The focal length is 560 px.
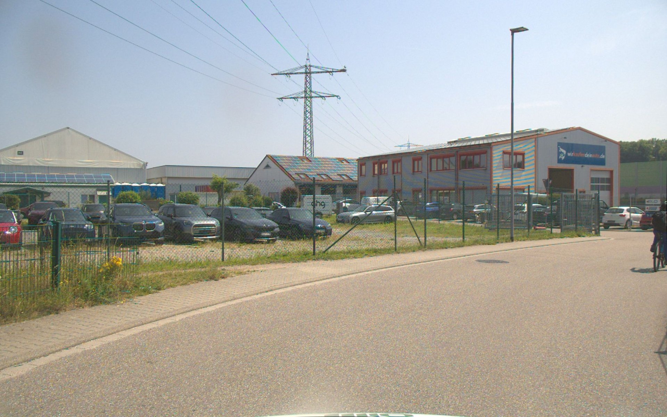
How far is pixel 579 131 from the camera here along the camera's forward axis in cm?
5890

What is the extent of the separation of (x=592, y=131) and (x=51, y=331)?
6230 centimetres

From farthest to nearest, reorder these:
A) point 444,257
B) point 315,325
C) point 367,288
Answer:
point 444,257 > point 367,288 > point 315,325

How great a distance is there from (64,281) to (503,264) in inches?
399

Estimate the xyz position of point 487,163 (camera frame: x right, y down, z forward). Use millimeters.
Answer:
(13920, -3759, 52706)

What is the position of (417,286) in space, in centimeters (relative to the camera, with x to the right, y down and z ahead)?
(146, 143, 1040)

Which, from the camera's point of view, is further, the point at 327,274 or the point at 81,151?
the point at 81,151

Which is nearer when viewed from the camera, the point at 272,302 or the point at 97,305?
the point at 97,305

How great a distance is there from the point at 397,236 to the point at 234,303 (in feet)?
75.3

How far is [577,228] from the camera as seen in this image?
2593 centimetres

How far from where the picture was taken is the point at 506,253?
16691 mm

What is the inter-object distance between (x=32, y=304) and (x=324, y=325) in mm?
3563

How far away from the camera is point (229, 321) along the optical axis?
709 cm

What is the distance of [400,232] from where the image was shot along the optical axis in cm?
3300

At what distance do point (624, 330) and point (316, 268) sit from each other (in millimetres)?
6424

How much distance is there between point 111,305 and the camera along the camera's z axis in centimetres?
760

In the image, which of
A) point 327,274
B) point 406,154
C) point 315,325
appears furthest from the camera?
point 406,154

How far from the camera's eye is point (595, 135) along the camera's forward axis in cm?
6036

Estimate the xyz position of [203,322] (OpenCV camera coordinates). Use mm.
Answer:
(-1699, 1401, 7023)

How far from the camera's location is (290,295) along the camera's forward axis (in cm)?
903

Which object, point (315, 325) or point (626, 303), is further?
point (626, 303)

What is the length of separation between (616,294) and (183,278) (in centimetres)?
786

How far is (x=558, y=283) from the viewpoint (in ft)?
36.5
